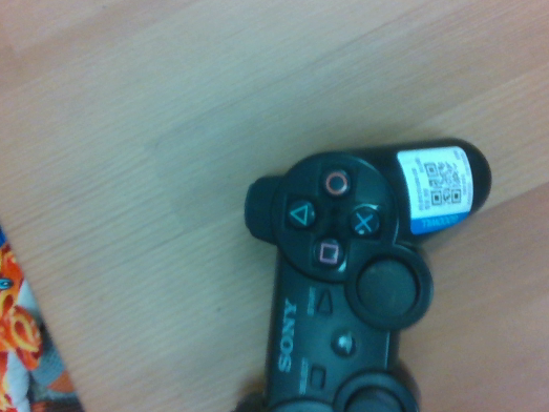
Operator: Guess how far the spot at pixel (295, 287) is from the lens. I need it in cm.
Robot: It's about 22.0 centimeters away.
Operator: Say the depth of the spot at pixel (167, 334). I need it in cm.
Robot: Roughly 26.0 centimeters from the viewpoint.
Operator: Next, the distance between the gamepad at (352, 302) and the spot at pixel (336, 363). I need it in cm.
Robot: 2.2 centimeters
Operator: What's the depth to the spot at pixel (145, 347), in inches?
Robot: Approximately 10.3 inches.
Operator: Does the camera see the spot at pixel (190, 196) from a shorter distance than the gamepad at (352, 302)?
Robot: nope
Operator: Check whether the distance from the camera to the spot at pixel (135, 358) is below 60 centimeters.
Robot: yep
